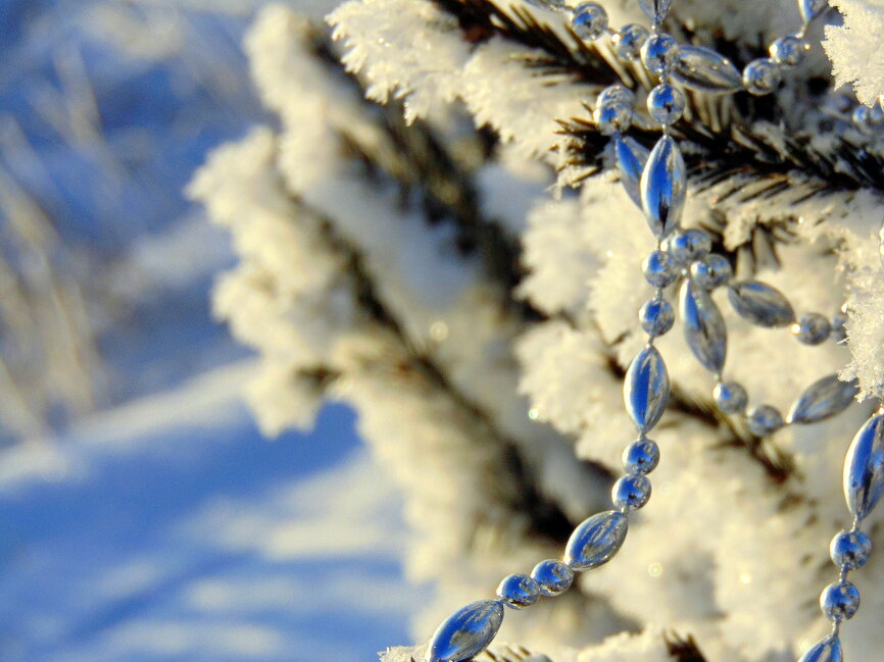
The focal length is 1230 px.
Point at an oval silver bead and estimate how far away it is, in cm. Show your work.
Pixel: (869, 464)
Edge pixels: (855, 518), (883, 412)
Span in pixels = √((883 - 855)² + (518 - 412)²) = 110 px
Actual span ≈ 1.8 cm
Depth = focal length × actual span / span in pixels = 1230 × 1.8 / 110 = 20.1 cm
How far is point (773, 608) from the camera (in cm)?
25.5
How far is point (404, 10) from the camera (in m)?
0.224
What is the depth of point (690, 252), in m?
0.218
